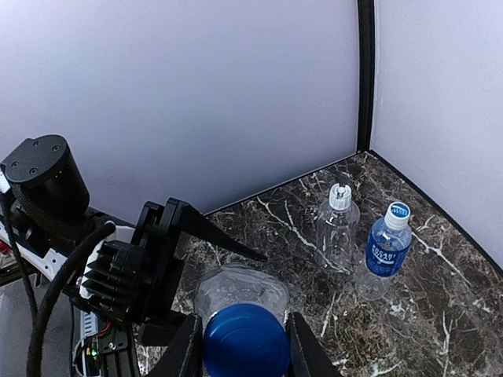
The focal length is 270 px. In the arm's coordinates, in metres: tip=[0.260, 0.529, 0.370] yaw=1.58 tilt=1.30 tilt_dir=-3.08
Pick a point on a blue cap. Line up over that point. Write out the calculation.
Blue cap: pixel (247, 345)
Where the gripper would land: (244, 325)
Gap right in the image ≈ 0.003 m
Gap up in the image ≈ -0.012 m
Image right, in the arm's axes = (cos(yaw), sin(yaw)) = (cos(1.58), sin(1.58)) = (-0.009, 1.000)
Image up, in the arm's axes = (-sin(yaw), cos(yaw)) = (-1.000, -0.009)
Move = gap right · image right + gap up · image up = 0.003 · (-0.009, 1.000) + (-0.012) · (-1.000, -0.009) = (0.012, 0.003) m
Target = tip + move = (0.260, 0.529) + (0.012, 0.003) = (0.272, 0.532) m
Distance to move = √(0.012² + 0.003²) = 0.012 m
Lined up to begin with (within 0.02 m)? 0.012 < 0.02, so yes
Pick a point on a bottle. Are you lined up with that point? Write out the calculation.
Bottle: pixel (390, 237)
Where the gripper would land: (244, 325)
Gap right in the image ≈ 0.158 m
Gap up in the image ≈ 0.157 m
Image right, in the arm's axes = (cos(yaw), sin(yaw)) = (cos(1.58), sin(1.58)) = (-0.009, 1.000)
Image up, in the arm's axes = (-sin(yaw), cos(yaw)) = (-1.000, -0.009)
Move = gap right · image right + gap up · image up = 0.158 · (-0.009, 1.000) + 0.157 · (-1.000, -0.009) = (-0.158, 0.157) m
Target = tip + move = (0.260, 0.529) + (-0.158, 0.157) = (0.102, 0.686) m
Distance to move = √((-0.158)² + 0.157²) = 0.223 m
Lined up (within 0.02 m)? 0.223 ≥ 0.02, so no
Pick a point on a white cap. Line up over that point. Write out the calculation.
White cap: pixel (397, 216)
Where the gripper would land: (244, 325)
Gap right in the image ≈ 0.162 m
Gap up in the image ≈ 0.162 m
Image right, in the arm's axes = (cos(yaw), sin(yaw)) = (cos(1.58), sin(1.58)) = (-0.009, 1.000)
Image up, in the arm's axes = (-sin(yaw), cos(yaw)) = (-1.000, -0.009)
Move = gap right · image right + gap up · image up = 0.162 · (-0.009, 1.000) + 0.162 · (-1.000, -0.009) = (-0.163, 0.161) m
Target = tip + move = (0.260, 0.529) + (-0.163, 0.161) = (0.097, 0.690) m
Distance to move = √((-0.163)² + 0.161²) = 0.229 m
Lined up to begin with (within 0.02 m)? 0.229 ≥ 0.02, so no
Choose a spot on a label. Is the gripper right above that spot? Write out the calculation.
Label: pixel (385, 262)
Where the gripper would land: (244, 325)
Gap right in the image ≈ 0.156 m
Gap up in the image ≈ 0.143 m
Image right, in the arm's axes = (cos(yaw), sin(yaw)) = (cos(1.58), sin(1.58)) = (-0.009, 1.000)
Image up, in the arm's axes = (-sin(yaw), cos(yaw)) = (-1.000, -0.009)
Move = gap right · image right + gap up · image up = 0.156 · (-0.009, 1.000) + 0.143 · (-1.000, -0.009) = (-0.144, 0.155) m
Target = tip + move = (0.260, 0.529) + (-0.144, 0.155) = (0.116, 0.684) m
Distance to move = √((-0.144)² + 0.155²) = 0.212 m
Lined up (within 0.02 m)? 0.212 ≥ 0.02, so no
